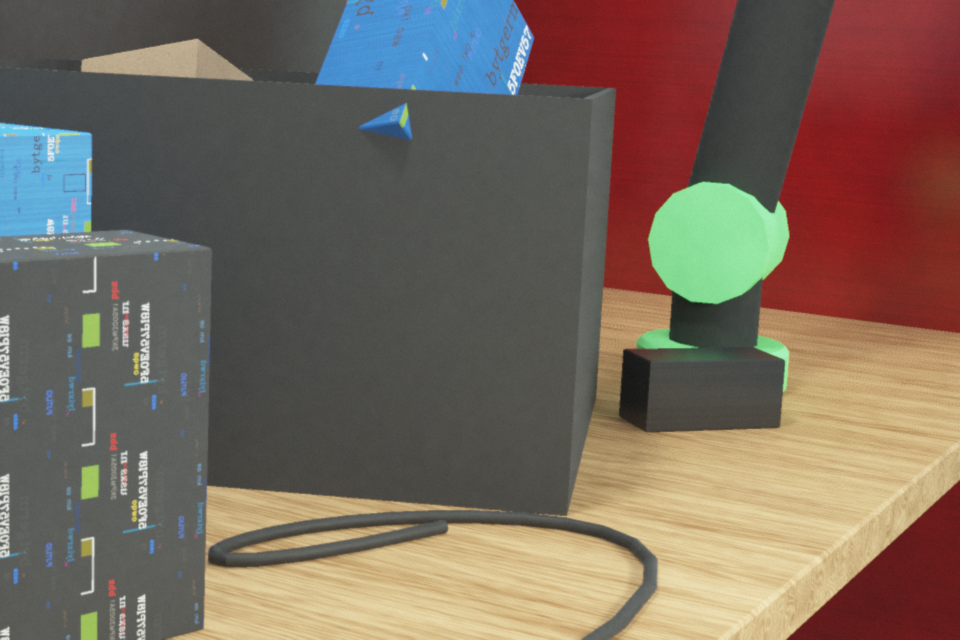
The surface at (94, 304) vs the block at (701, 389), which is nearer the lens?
the surface at (94, 304)
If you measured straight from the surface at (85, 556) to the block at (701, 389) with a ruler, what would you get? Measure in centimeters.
52.6 cm
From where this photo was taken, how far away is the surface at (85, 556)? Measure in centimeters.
60.2 cm
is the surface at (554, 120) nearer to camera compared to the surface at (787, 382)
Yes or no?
yes
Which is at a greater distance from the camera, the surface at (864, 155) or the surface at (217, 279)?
the surface at (864, 155)
